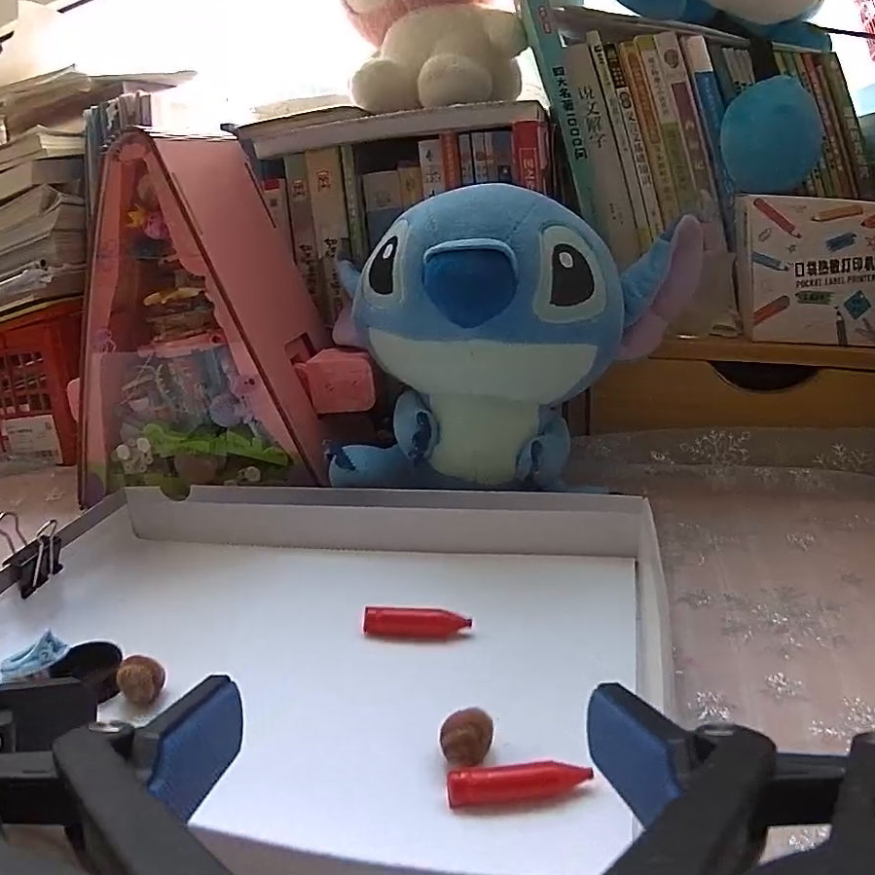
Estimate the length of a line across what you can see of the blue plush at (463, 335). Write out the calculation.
Physical size ≈ 19.4 cm
Edges: (334, 332), (658, 342)
Size in pixels = √((658 − 334)² + (342 − 332)²) = 324 px
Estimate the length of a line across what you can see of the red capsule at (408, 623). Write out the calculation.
Physical size ≈ 4.5 cm
Edges: (363, 622), (471, 626)
Size in pixels = √((471 − 363)² + (626 − 622)²) = 108 px
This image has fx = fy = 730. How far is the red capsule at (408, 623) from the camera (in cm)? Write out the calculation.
Distance from the camera = focal length × physical size ÷ size in pixels = 730 × 4.5 ÷ 108 = 30.4 cm
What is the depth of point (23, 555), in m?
0.327
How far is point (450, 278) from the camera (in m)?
0.338
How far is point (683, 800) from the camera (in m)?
0.074
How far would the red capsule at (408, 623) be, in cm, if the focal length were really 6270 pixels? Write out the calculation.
Distance from the camera = focal length × physical size ÷ size in pixels = 6270 × 4.5 ÷ 108 = 261.2 cm
